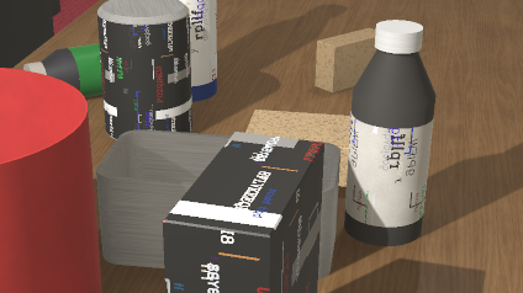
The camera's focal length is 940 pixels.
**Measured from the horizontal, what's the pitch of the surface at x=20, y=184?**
Approximately 90°.

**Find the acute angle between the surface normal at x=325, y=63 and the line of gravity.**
Approximately 90°.

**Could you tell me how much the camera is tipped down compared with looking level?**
Approximately 23°.

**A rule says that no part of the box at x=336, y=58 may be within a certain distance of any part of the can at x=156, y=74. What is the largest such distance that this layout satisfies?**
Approximately 15.5 cm.

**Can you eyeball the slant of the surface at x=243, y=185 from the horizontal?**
Approximately 0°.

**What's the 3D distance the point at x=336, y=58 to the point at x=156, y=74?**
Approximately 21.0 cm.

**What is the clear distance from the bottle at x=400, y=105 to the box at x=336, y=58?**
Approximately 24.4 cm.

